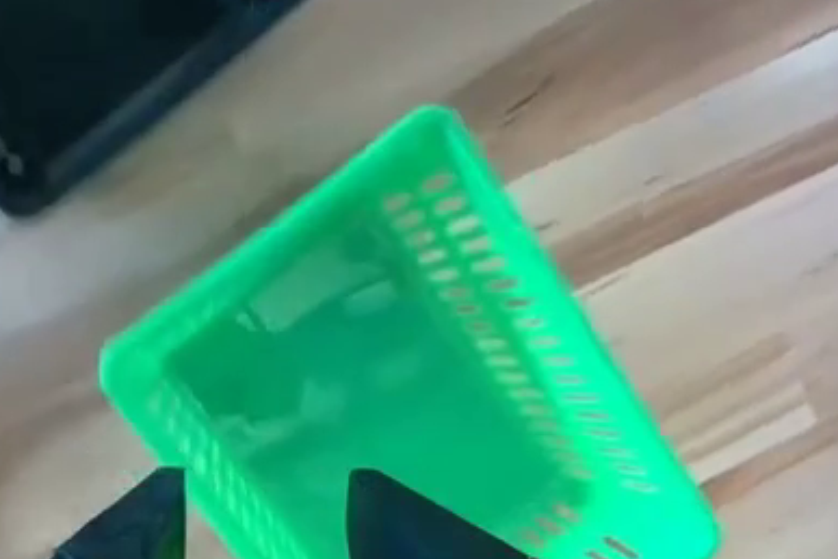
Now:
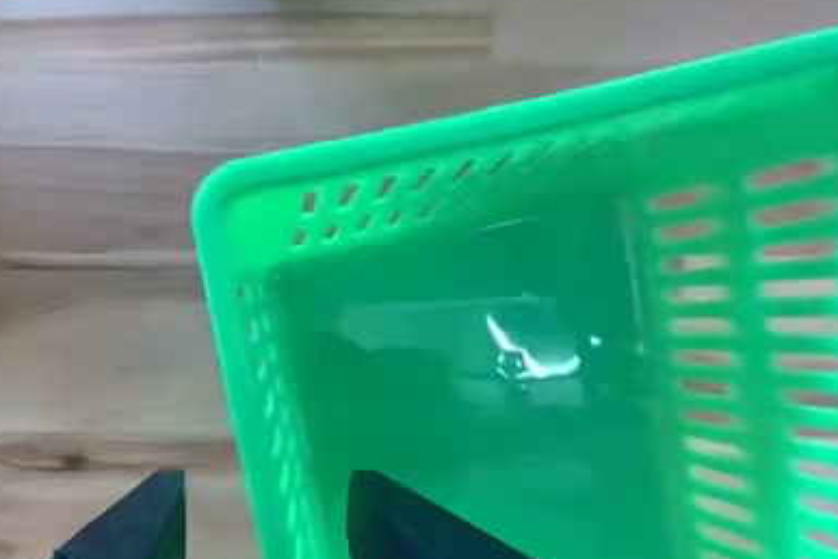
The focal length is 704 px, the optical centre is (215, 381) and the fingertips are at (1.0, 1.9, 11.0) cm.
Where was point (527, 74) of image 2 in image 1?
[268, 155]
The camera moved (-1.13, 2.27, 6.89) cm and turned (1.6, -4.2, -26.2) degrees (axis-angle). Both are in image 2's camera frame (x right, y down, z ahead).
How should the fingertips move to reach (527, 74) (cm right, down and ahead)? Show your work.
Same point in image 1: (268, 155)
Lens distortion: small
Without the rotation = (268, 155) rotated by (-1.6, 4.2, 26.2) degrees = (409, 231)
Parallax in y = 231 - 74 = 157 px
Pixels from centre = 231 - 381 = -150 px
Depth = (focal length * move down - pixels from centre * move ahead) / parallax = (704 * 2.27 - (-150) * 6.89) / 157 = (1598.08 - (-1033.5)) / 157 = 2631.58 / 157 = 16.8 cm
Right of the camera = (x - centre x) * depth / focal length = (527 - 215) * 16.8 / 704 = 7.4 cm
Down from the camera = (y - centre y) * depth / focal length = (74 - 381) * 16.8 / 704 = -7.3 cm
From the fingertips = (right, down, depth) - fingertips = (7.4, -7.3, 16.8) - (1.0, 1.9, 11.0) = (6.4, -9.2, 5.8) cm
Between the fingers? no
